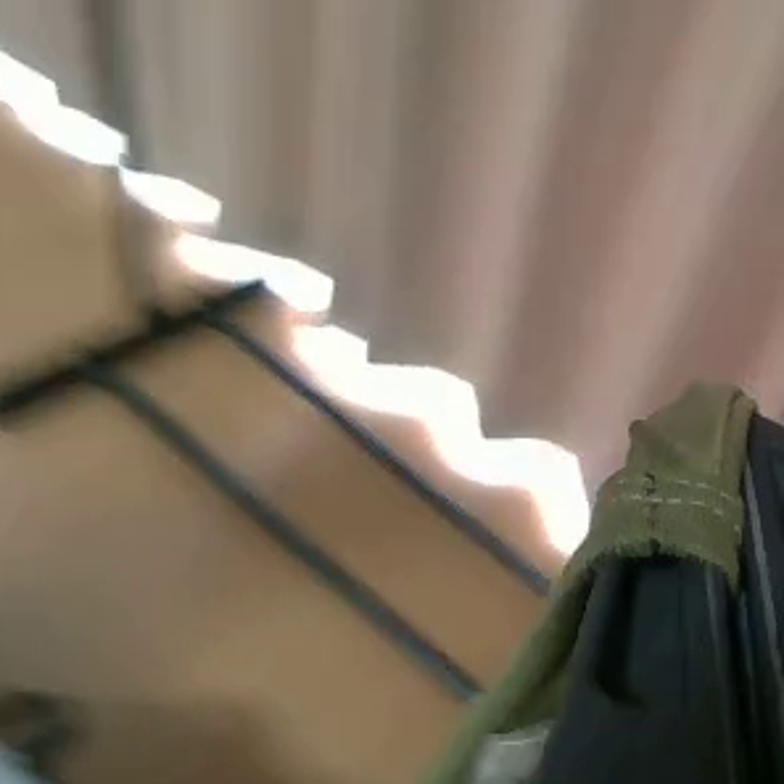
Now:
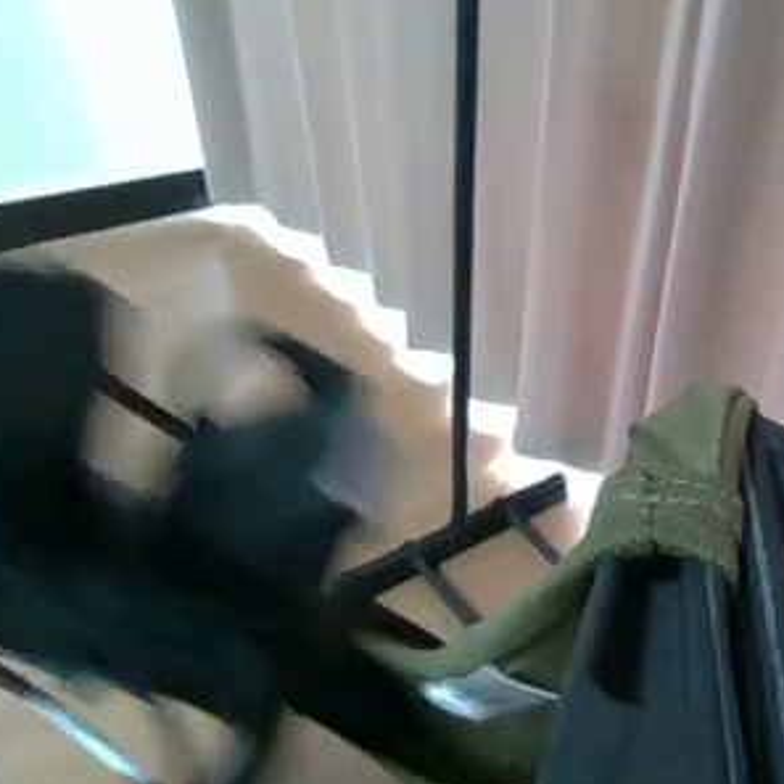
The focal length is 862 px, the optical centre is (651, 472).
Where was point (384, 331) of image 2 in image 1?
[10, 77]
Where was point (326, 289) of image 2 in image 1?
out of view
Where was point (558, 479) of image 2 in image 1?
[259, 275]
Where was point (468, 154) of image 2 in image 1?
out of view
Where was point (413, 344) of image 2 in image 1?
[55, 97]
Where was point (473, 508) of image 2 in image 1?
[158, 301]
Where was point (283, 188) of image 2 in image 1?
out of view
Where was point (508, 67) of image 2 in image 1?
out of view
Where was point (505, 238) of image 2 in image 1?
out of view
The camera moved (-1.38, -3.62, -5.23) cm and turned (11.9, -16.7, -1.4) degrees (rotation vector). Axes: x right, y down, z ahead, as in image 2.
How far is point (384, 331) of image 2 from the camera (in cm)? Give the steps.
Match in image 1: (10, 77)
Lens distortion: too large to triangulate
Depth ≈ 142.9 cm
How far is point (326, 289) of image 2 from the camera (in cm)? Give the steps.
Match in image 1: out of view, so can't triangulate
Depth ≈ 151.5 cm
